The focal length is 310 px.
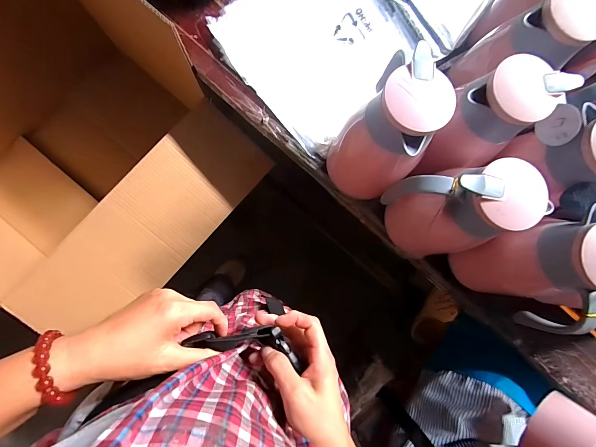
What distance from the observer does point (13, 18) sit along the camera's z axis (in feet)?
2.50

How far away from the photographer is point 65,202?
102.3cm

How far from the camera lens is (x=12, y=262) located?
2.832ft

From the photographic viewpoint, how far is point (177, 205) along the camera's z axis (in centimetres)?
71.6

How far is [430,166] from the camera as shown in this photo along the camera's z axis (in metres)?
0.56

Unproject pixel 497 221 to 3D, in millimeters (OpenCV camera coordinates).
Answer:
(239, -2, 373)

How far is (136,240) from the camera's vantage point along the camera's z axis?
2.302 feet

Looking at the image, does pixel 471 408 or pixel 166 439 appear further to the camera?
pixel 471 408

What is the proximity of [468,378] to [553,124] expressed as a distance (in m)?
0.53

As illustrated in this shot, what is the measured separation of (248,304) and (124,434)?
13.20 inches

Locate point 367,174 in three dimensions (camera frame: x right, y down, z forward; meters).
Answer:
(0.118, -0.084, 0.532)

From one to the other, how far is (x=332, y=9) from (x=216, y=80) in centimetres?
28.1

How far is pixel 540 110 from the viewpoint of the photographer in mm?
389

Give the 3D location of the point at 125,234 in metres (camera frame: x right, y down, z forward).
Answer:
(-0.387, 0.025, 0.699)

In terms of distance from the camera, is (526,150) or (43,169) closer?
(526,150)

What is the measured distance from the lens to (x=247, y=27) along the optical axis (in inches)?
24.66

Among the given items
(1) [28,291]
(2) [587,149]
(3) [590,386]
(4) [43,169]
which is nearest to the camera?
(2) [587,149]

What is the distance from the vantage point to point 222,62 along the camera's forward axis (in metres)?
0.61

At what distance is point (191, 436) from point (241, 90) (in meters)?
0.57

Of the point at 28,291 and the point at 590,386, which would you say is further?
the point at 28,291

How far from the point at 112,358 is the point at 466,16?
84.4 cm

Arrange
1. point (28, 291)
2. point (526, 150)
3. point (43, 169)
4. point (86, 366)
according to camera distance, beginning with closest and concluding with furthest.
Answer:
point (86, 366) < point (526, 150) < point (28, 291) < point (43, 169)

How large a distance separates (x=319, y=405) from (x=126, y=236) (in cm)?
59.5
